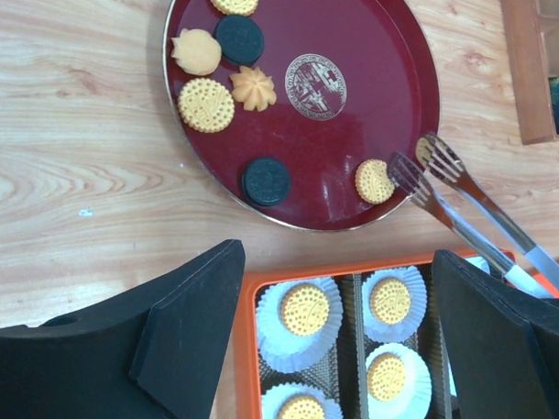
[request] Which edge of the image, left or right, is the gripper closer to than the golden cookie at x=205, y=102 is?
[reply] right
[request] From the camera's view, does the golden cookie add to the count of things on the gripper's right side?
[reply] no
